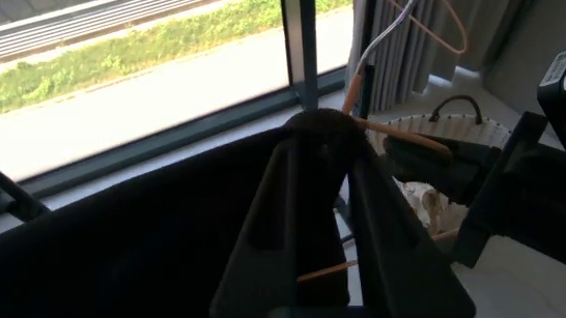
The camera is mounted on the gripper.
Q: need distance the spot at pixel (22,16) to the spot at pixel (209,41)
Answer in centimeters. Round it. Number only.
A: 136
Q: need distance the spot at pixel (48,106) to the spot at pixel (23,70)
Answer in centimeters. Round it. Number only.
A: 29
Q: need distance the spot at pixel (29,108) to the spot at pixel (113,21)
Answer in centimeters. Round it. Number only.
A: 94
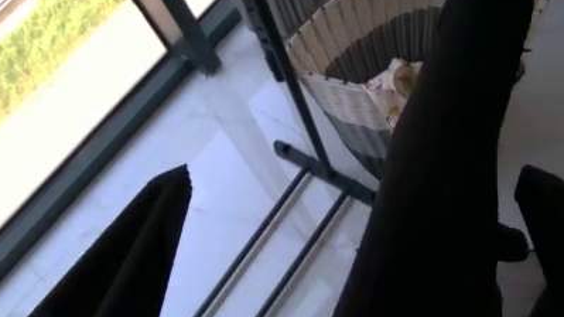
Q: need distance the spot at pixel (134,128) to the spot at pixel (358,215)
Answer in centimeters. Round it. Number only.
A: 61
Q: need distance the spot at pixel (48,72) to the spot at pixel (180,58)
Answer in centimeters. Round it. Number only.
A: 215
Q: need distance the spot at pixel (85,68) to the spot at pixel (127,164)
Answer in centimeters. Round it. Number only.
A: 202
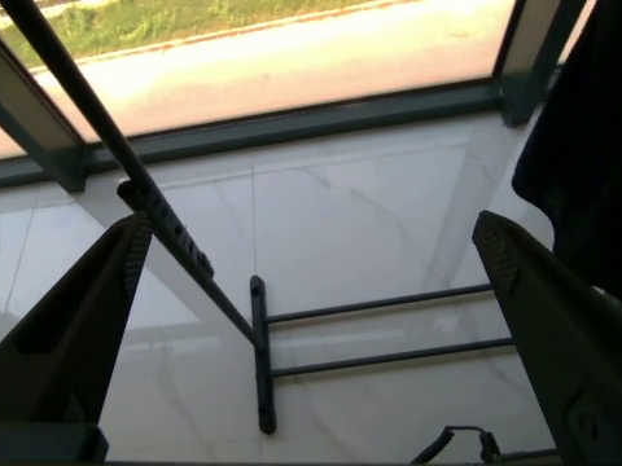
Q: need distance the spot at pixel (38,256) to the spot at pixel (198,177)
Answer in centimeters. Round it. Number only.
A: 45
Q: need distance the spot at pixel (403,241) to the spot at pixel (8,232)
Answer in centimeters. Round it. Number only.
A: 101
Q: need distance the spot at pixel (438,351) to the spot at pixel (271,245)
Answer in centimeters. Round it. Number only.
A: 42
